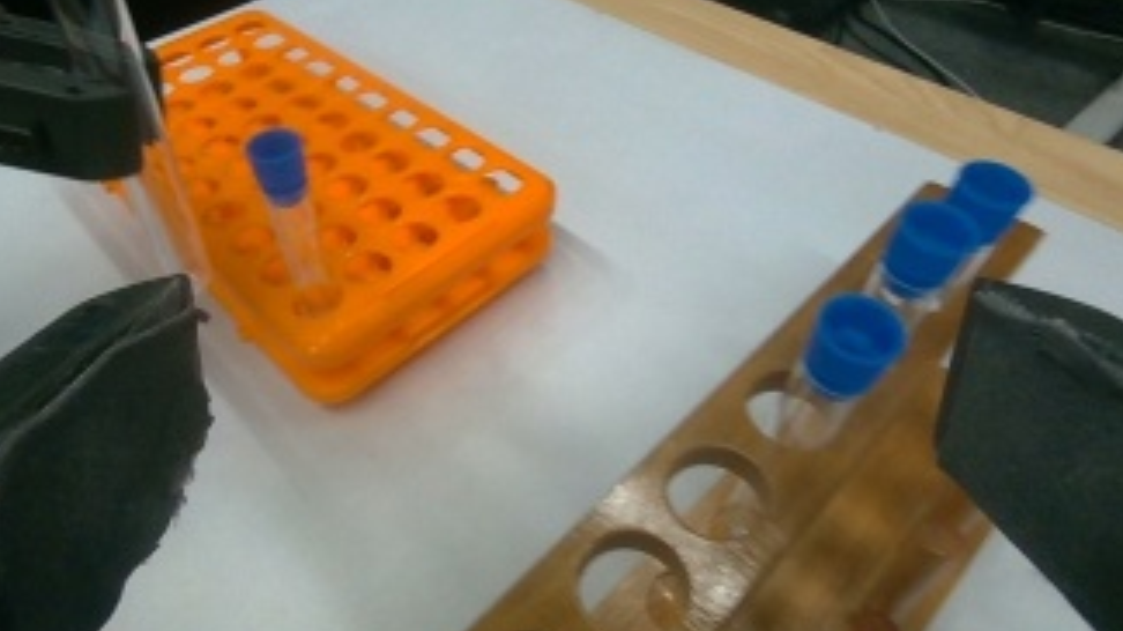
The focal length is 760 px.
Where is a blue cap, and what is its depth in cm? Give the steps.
Location: (857, 344)
Endpoints: (815, 383), (883, 305)
Span in pixels = sqrt((883 - 815)**2 + (383 - 305)**2) = 103 px
Actual span ~ 2.0 cm
Distance from the camera = focal length * actual span / span in pixels = 760 * 2.0 / 103 = 14.8 cm
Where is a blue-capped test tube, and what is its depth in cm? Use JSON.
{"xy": [275, 150], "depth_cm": 21.6}
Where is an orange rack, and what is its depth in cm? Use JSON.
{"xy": [434, 206], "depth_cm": 29.9}
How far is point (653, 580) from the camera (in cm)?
22.1
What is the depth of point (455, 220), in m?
0.31
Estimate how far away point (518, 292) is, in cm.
32.8
